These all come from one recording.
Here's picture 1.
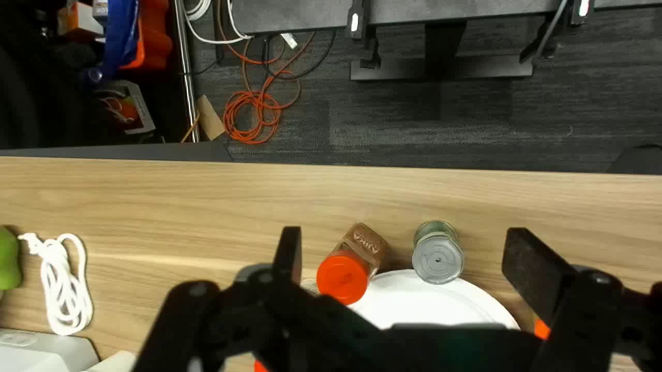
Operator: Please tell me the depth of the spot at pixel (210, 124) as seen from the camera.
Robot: 1606 mm
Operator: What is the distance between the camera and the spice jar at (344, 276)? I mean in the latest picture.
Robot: 313 mm
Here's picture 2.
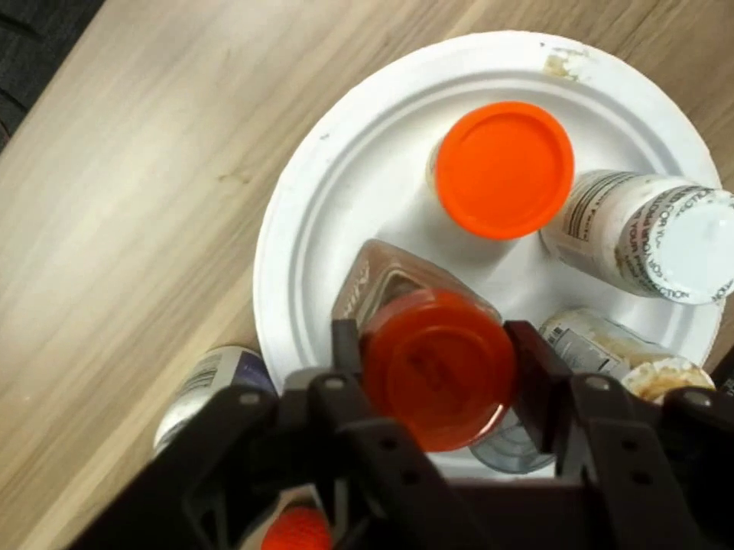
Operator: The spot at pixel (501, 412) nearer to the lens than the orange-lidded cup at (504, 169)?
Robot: yep
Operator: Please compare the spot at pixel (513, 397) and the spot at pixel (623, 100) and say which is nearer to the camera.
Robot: the spot at pixel (513, 397)
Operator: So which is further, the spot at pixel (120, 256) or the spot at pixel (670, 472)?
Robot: the spot at pixel (120, 256)
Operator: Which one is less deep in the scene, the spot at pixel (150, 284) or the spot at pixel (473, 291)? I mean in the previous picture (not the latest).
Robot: the spot at pixel (473, 291)
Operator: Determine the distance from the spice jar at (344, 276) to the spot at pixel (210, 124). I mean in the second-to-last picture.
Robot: 1438 mm
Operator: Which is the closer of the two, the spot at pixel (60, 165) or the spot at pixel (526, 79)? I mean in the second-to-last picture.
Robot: the spot at pixel (60, 165)
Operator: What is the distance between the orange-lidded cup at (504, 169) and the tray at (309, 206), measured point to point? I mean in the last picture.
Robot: 82 mm
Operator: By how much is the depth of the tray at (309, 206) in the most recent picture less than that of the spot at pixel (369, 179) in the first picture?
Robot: 163 mm
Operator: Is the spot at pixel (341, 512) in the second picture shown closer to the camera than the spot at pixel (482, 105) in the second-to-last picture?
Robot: yep
